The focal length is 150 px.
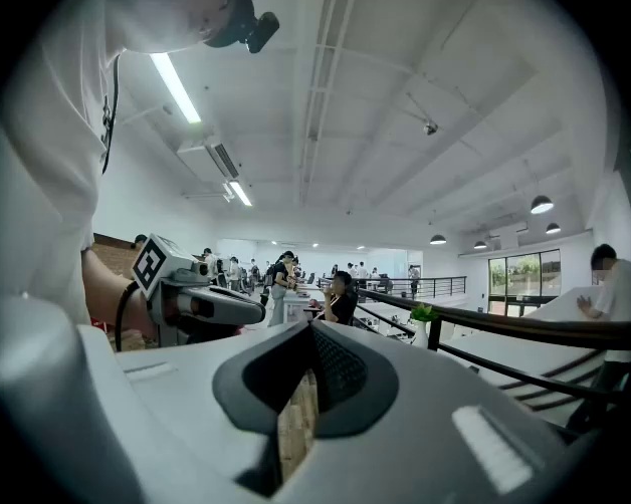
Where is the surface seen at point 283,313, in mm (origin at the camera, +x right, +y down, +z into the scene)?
(-557, 1094, 2542)

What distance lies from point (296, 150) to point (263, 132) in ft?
2.410

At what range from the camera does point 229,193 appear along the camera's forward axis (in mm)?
3239

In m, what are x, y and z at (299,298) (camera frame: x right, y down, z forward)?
(-0.289, 0.872, 2.747)

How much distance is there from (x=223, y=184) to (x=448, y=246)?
871.1 cm

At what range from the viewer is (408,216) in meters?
5.619

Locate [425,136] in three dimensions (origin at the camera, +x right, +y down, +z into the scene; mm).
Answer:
(2225, -2334, 2208)

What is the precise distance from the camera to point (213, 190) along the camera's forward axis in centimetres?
369.2

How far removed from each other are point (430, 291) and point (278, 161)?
7482 mm

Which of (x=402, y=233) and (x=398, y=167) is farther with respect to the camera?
(x=402, y=233)

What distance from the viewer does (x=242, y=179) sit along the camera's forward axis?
3.683 m

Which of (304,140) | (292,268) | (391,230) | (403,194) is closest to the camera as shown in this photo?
(304,140)

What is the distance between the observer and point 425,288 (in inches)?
223.50

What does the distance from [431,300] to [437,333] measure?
6383mm

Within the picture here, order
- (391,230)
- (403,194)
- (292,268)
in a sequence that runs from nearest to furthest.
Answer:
(292,268) → (403,194) → (391,230)

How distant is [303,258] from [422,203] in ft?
16.289

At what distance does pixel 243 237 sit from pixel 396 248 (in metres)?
6.065

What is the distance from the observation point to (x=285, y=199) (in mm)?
5124

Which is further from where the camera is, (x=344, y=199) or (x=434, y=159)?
(x=344, y=199)

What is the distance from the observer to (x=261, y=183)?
4087 millimetres

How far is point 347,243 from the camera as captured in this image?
5.535m

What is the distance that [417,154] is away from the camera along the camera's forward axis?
2739 mm

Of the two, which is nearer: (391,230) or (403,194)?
(403,194)
